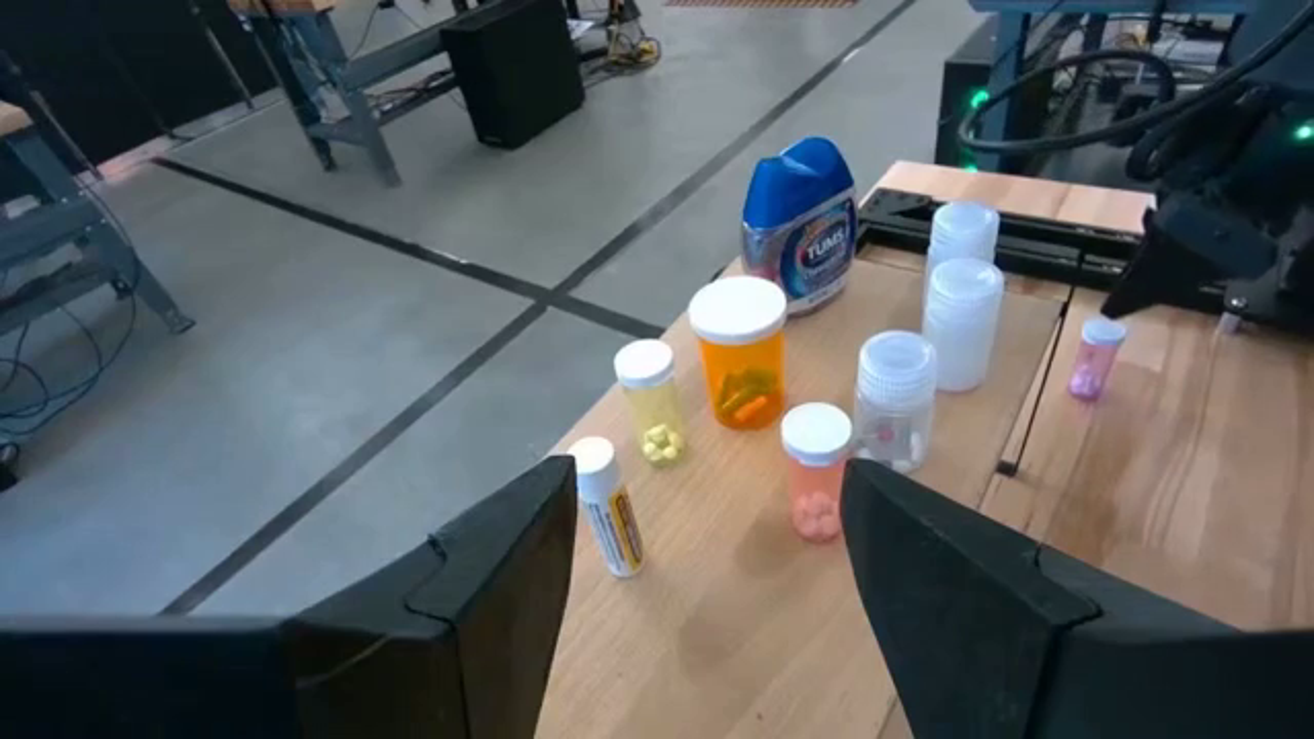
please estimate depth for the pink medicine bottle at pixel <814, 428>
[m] 0.255 m
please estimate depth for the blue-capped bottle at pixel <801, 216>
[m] 0.357 m
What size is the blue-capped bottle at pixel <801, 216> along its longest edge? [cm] 9.4 cm
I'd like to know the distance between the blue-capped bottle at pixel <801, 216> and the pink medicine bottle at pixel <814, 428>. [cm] 14.8 cm
